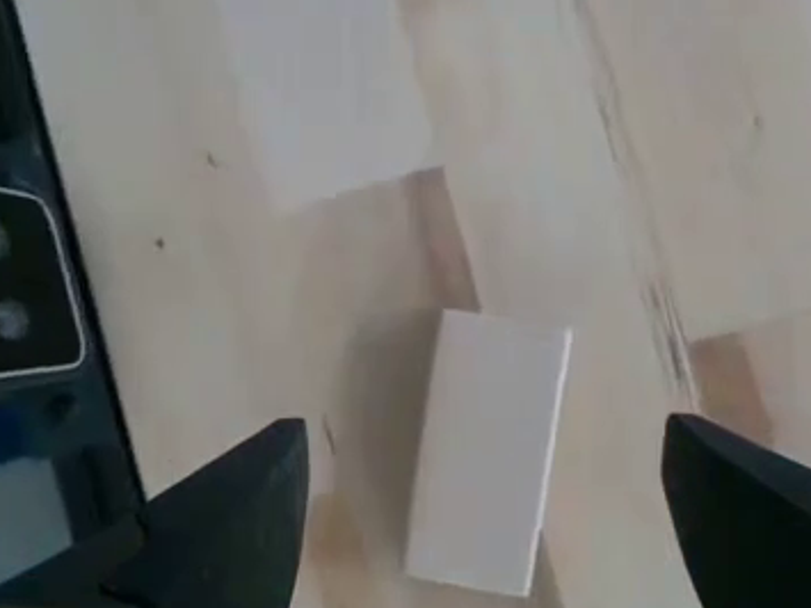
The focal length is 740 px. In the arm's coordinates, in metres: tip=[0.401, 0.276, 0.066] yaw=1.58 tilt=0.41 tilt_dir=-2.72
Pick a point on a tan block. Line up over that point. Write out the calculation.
Tan block: at (490, 453)
Spot straight below the gripper: (512, 410)
Error right in the picture ≈ -0.005 m
Error up in the picture ≈ -0.009 m
Picture right, in the arm's axes = (cos(yaw), sin(yaw)) = (cos(1.58), sin(1.58)) = (-0.009, 1.000)
Picture up, in the arm's axes = (-sin(yaw), cos(yaw)) = (-1.000, -0.009)
Move = error right * picture right + error up * picture up = -0.005 * (-0.009, 1.000) + (-0.009) * (-1.000, -0.009) = (0.009, -0.005) m
Target = tip + move = (0.401, 0.276) + (0.009, -0.005) = (0.410, 0.271) m
Length of the move = sqrt(0.009^2 + (-0.005)^2) = 0.010 m
Lined up to begin with (within 0.02 m)? 0.010 < 0.02, so yes
